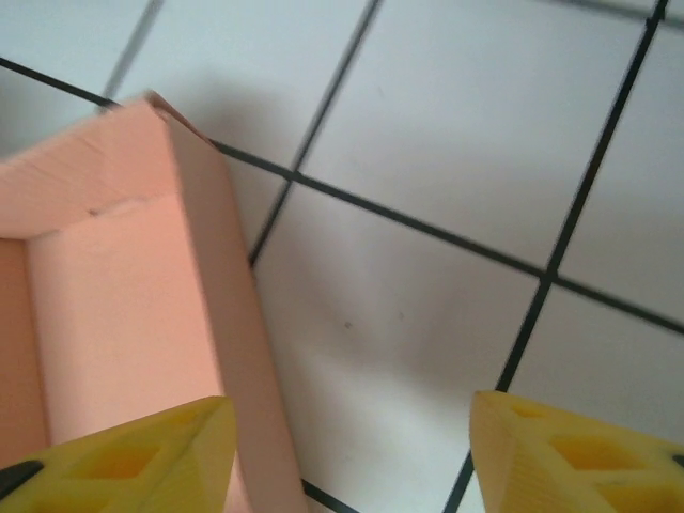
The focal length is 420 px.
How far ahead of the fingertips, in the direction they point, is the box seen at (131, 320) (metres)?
Approx. 0.073 metres

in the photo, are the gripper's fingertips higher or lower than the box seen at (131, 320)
Lower

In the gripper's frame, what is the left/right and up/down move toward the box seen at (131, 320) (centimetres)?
Left by 8.7 centimetres, then down by 2.5 centimetres

